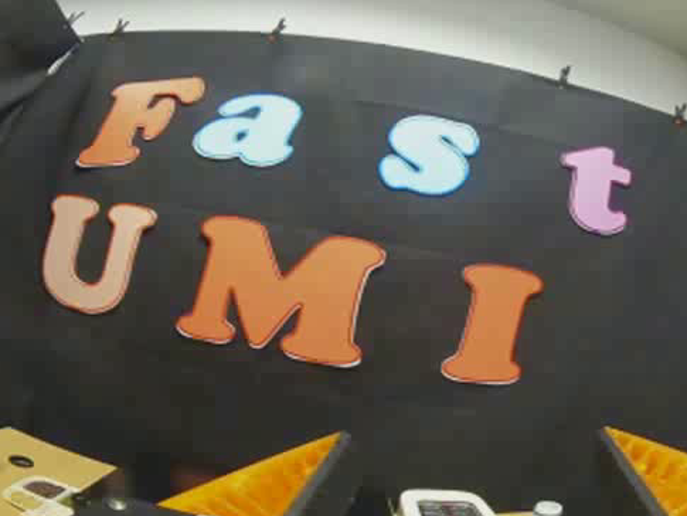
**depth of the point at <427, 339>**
79.1 centimetres

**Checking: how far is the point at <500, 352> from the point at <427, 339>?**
13.9 centimetres

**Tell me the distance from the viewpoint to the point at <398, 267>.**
81.3 centimetres

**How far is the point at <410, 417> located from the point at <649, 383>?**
51.0 centimetres

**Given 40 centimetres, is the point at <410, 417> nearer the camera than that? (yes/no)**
no

